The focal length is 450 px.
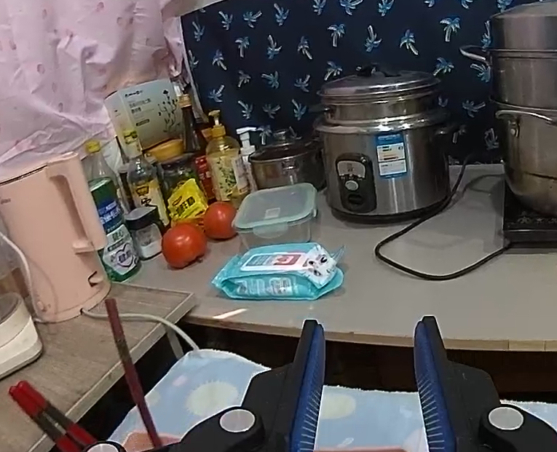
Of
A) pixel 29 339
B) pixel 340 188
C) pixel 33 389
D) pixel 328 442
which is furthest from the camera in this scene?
pixel 340 188

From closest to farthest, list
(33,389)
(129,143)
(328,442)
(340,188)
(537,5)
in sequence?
(33,389), (328,442), (537,5), (340,188), (129,143)

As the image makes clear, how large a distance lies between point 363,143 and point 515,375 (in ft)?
1.474

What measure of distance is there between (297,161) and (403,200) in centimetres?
31.9

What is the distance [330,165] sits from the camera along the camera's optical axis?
0.825 meters

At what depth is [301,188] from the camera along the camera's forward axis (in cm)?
89.9

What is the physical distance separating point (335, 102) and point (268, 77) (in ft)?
1.360

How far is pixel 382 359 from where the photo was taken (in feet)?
1.868

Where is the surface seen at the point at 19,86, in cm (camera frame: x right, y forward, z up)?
(-53.0, 76.2, 26.7)

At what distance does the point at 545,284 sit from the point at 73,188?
683 mm

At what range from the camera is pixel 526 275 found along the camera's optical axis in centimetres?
55.6

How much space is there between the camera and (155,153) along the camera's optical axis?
1079 mm

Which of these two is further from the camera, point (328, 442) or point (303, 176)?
point (303, 176)

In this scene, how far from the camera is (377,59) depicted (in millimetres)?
970

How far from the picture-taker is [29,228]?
0.622 metres

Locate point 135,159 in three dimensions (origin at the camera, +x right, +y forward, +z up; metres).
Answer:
(-0.323, 0.963, 0.143)

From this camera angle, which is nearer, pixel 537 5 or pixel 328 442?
pixel 328 442

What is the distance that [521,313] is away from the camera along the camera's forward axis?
486 mm

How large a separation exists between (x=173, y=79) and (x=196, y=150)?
11.28 inches

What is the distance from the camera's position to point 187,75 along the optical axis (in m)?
1.236

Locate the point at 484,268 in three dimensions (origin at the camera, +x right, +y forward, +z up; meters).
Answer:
(0.294, 0.599, -0.063)

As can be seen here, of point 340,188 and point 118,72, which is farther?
point 118,72

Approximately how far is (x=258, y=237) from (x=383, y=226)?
0.757ft
